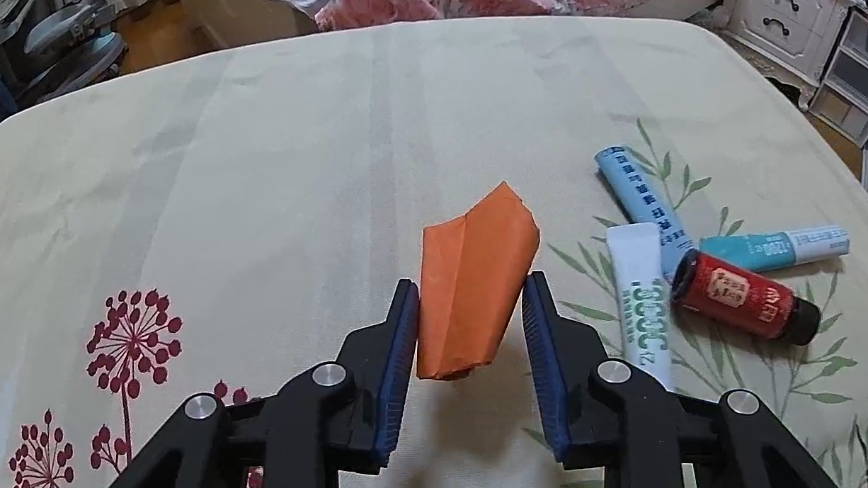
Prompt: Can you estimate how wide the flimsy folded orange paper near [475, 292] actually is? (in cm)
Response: I'd say 3.0 cm.

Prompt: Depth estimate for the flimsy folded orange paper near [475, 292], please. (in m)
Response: It's roughly 0.114 m from the lens.

